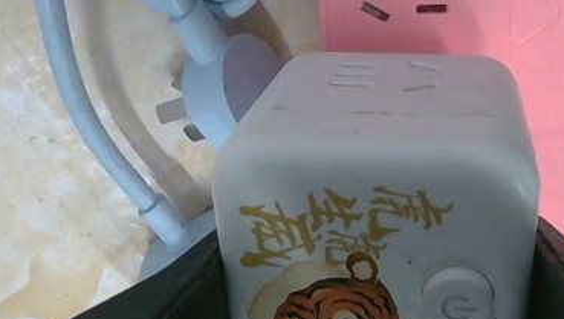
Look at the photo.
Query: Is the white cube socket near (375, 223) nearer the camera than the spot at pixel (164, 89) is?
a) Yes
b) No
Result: a
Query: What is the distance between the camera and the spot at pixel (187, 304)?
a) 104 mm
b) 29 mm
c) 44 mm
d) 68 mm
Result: a
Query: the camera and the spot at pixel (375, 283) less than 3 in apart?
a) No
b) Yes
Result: a
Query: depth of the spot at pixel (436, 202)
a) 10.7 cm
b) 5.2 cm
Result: a
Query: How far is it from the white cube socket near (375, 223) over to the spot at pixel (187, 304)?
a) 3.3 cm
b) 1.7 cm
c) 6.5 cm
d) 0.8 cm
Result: a
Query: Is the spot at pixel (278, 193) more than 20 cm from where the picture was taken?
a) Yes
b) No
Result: b
